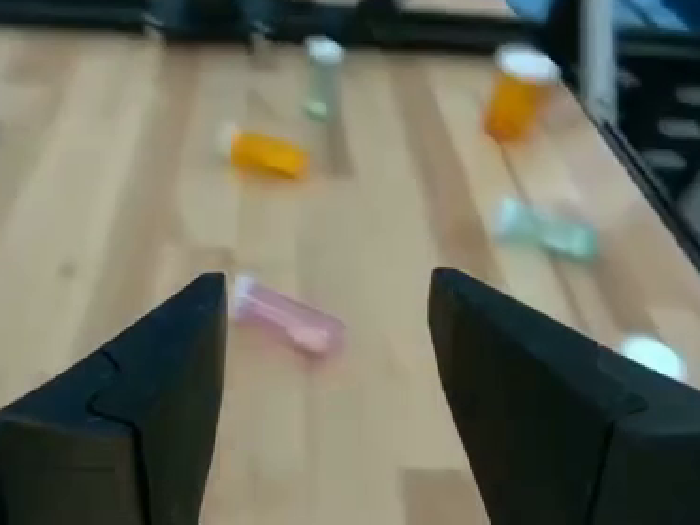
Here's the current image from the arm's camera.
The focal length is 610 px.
If a sideways scanning beam hits the orange bottle at (525, 79) after the pink bottle at (300, 324), is it travelling toward the right or left? Answer: right
If this photo were flipped upside down, would the pink bottle at (300, 324) appear above the orange bottle at (525, 79)? Answer: yes
If you cut out the pink bottle at (300, 324) and the orange bottle at (525, 79) and pasted them in a row keeping their left-to-right order, which would be leftmost, the orange bottle at (525, 79) or the pink bottle at (300, 324)? Answer: the pink bottle
